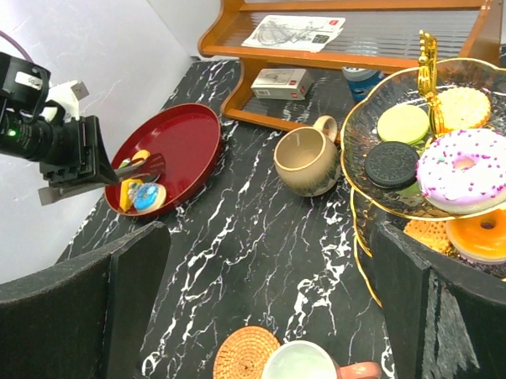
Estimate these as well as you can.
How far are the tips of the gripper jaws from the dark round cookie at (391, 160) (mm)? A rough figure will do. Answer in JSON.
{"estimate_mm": 183}

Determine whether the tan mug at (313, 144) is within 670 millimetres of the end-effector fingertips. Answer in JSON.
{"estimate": true}

